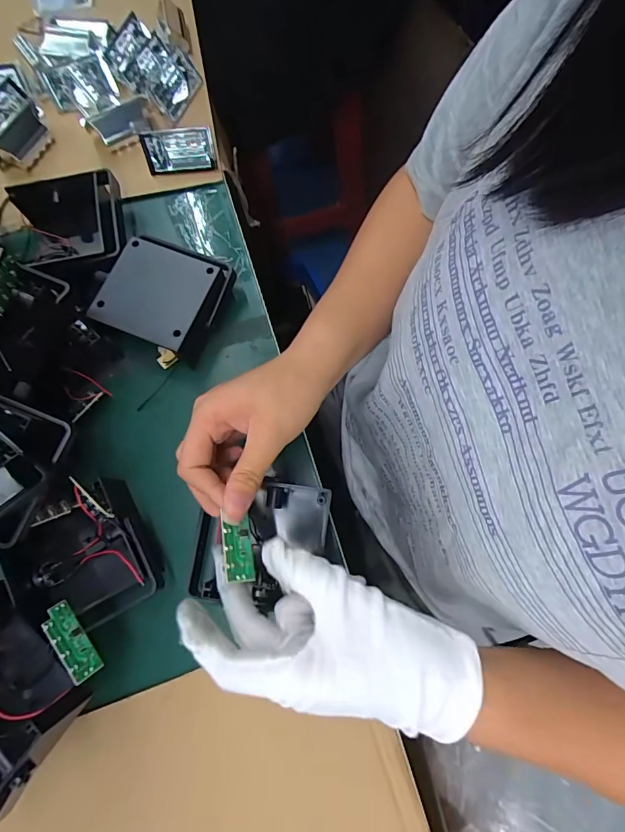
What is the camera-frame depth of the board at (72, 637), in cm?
26.0
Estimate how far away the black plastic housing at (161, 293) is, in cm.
35.6
